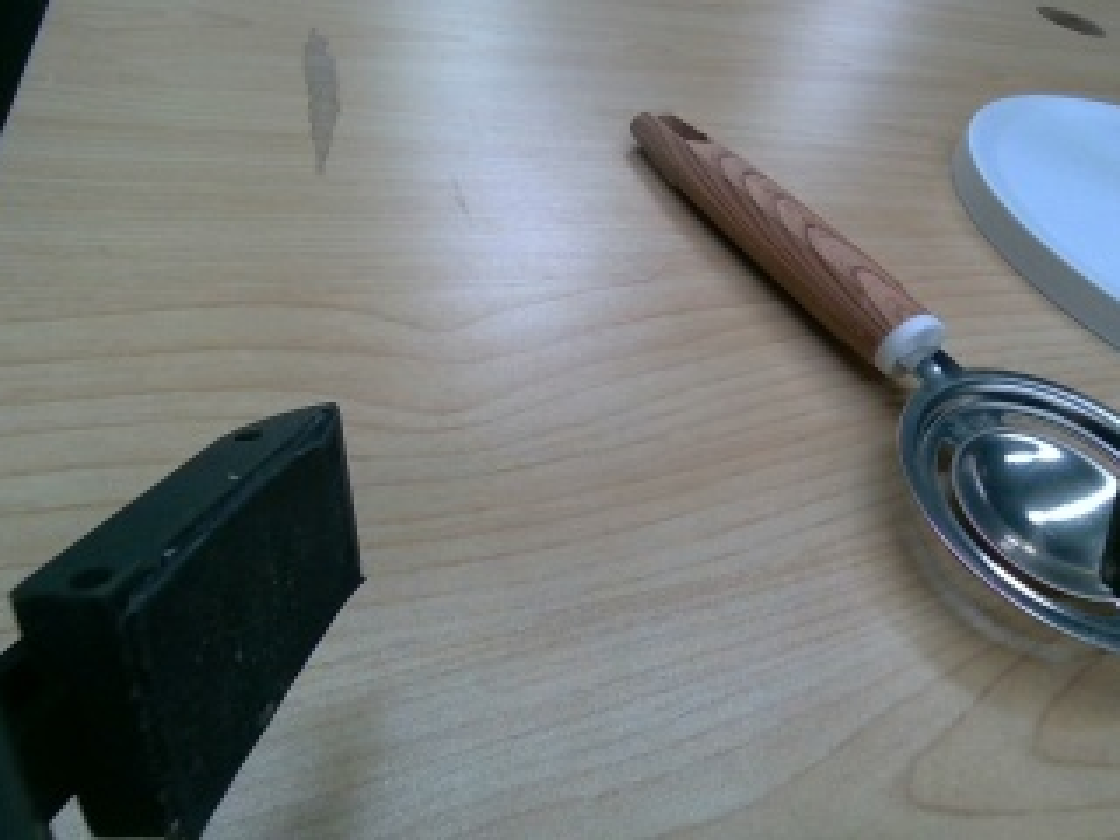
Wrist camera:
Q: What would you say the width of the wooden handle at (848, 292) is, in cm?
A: 1.9 cm
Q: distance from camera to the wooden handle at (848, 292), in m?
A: 0.183 m from the camera.
